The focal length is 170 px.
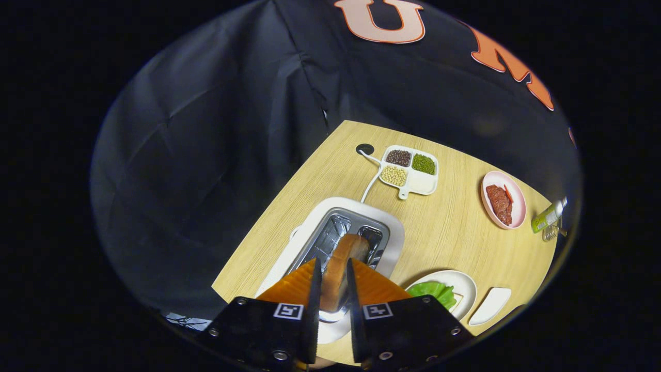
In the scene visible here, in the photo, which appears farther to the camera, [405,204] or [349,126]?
[349,126]

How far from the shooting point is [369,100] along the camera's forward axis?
0.674 metres

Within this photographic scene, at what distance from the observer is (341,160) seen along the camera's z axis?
1.655 ft

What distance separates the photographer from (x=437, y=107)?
0.466 m

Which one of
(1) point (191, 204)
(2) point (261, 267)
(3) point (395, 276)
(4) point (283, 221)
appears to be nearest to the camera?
(3) point (395, 276)

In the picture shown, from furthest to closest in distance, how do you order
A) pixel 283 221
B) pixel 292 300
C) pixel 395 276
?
1. pixel 283 221
2. pixel 395 276
3. pixel 292 300

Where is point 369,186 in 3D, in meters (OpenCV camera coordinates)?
(0.087, -0.017, 0.425)

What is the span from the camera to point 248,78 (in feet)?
1.635

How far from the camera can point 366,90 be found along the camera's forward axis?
633mm

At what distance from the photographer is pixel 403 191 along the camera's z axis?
391mm

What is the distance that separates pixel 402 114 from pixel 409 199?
18.53 inches

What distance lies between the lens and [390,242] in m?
0.177

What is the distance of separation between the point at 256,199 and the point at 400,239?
809 mm

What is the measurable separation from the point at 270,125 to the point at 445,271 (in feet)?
2.980

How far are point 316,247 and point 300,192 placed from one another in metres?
0.280

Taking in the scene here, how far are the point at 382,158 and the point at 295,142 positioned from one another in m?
0.567

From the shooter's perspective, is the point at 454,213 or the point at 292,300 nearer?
the point at 292,300

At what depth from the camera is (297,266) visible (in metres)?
0.181

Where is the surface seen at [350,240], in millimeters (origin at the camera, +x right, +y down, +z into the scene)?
(14, 47, 141)

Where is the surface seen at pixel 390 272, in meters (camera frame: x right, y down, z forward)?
(0.060, 0.099, 0.159)

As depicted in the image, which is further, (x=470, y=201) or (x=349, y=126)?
(x=349, y=126)

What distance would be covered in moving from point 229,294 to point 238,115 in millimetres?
761

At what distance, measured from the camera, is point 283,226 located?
403 millimetres
